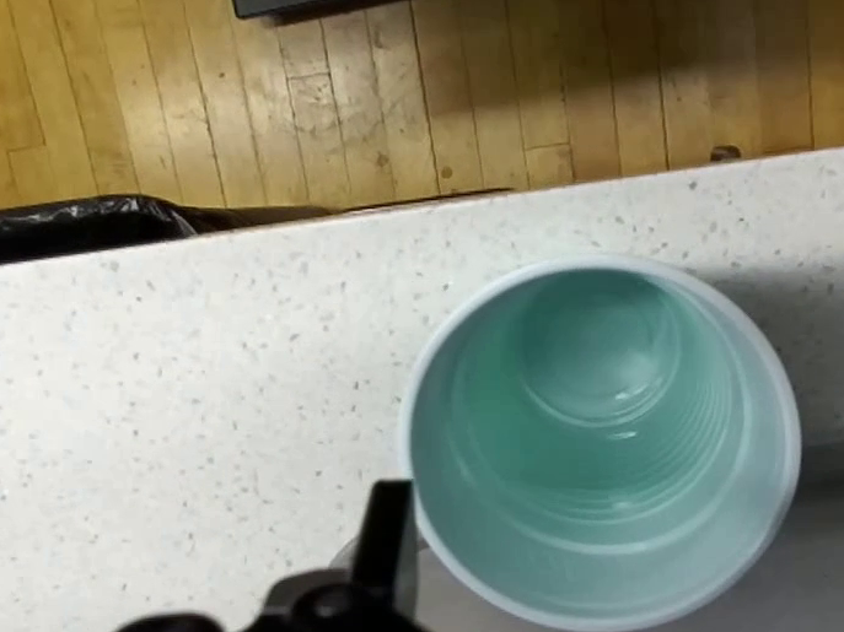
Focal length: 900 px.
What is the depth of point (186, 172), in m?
1.22
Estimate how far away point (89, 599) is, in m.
0.38
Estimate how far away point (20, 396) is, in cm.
35.5
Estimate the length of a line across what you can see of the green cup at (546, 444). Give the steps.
Physical span ≈ 9.3 cm
Endpoints: (402, 444), (800, 444)
Apparent span = 800 − 402 = 398 px
